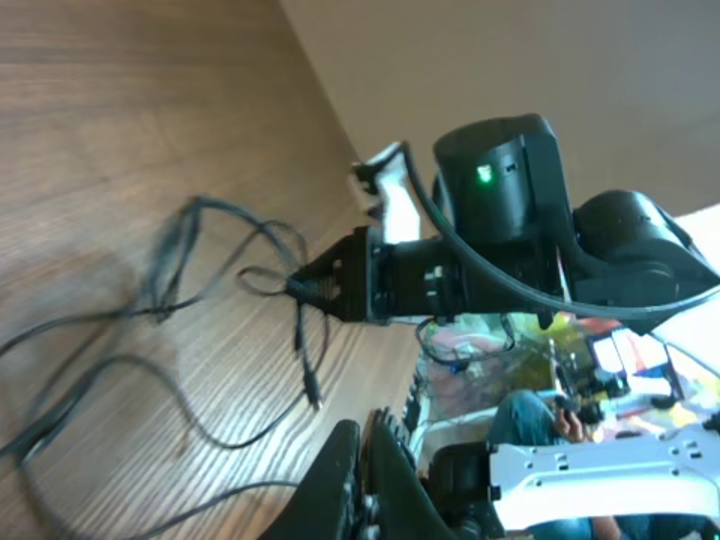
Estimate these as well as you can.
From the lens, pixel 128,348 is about thirty-six centimetres away.
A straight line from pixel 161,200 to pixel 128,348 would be fifteen centimetres long.
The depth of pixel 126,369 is thirty-five centimetres.
